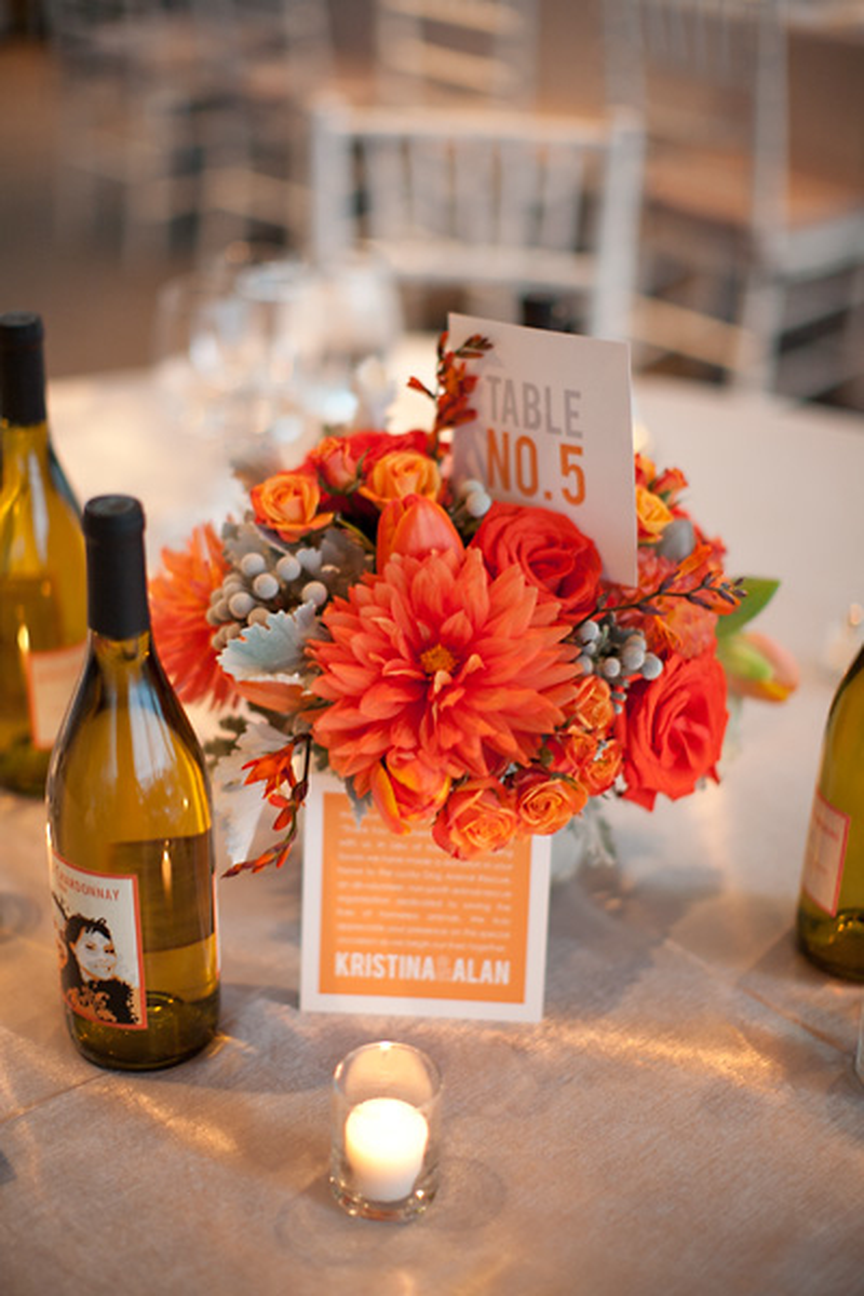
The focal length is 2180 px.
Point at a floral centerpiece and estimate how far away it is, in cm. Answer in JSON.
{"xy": [454, 640], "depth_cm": 101.5}
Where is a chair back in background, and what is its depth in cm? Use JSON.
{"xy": [484, 201], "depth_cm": 328.2}
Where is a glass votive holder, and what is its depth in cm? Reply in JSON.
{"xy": [385, 1132], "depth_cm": 100.1}
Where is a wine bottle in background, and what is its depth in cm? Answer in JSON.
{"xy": [130, 828], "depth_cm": 108.6}
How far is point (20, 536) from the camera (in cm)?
131.0
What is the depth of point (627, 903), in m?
1.22
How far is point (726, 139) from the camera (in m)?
3.65
